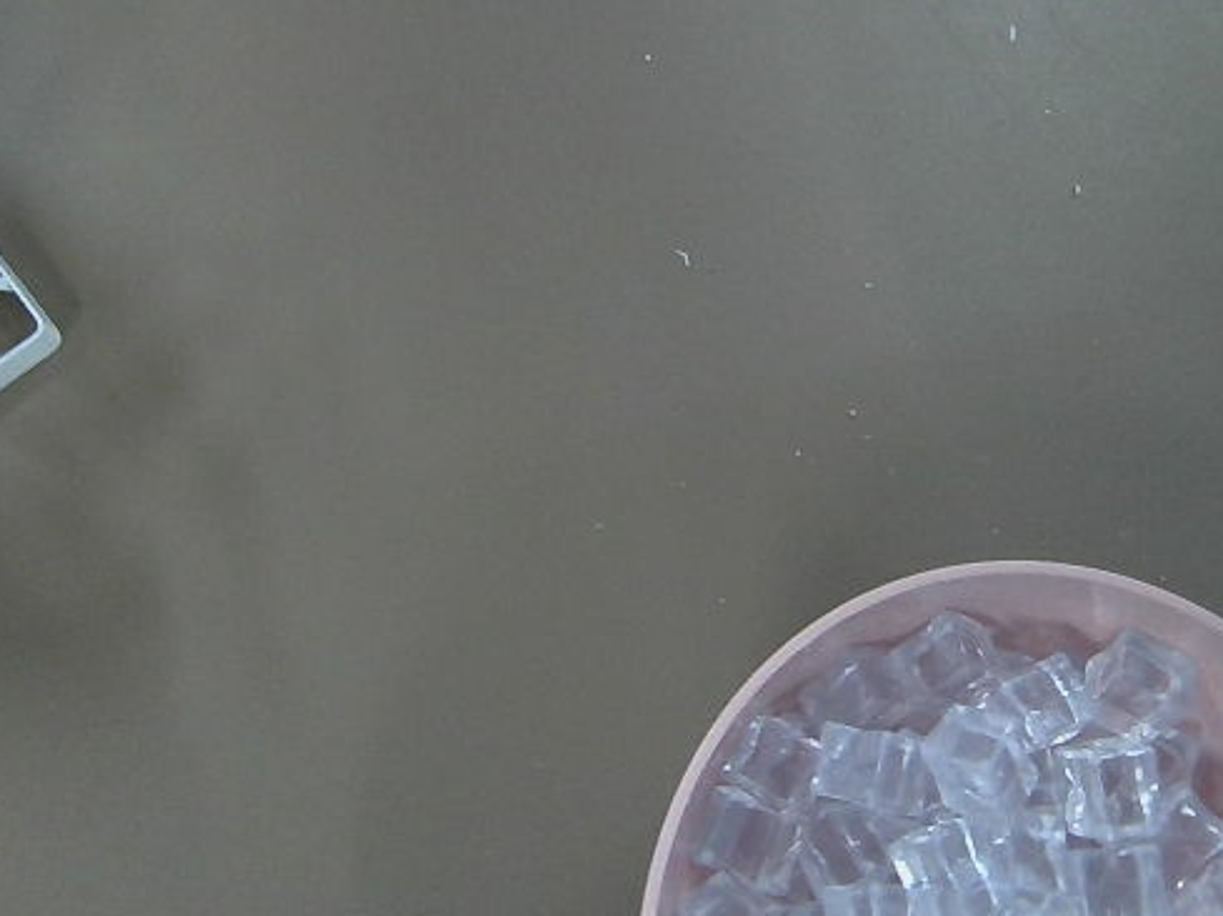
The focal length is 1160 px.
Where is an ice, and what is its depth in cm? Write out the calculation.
Pixel: (751, 839)
Opposite edges: (736, 872), (765, 806)
Apparent size = sqrt((765 - 736)^2 + (872 - 806)^2) = 72 px
Real size: about 2.1 cm
Distance = focal length * real size / apparent size = 1160 * 2.1 / 72 = 33.8 cm
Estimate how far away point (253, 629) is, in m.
0.389
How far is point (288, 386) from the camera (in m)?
0.414
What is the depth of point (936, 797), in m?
0.312
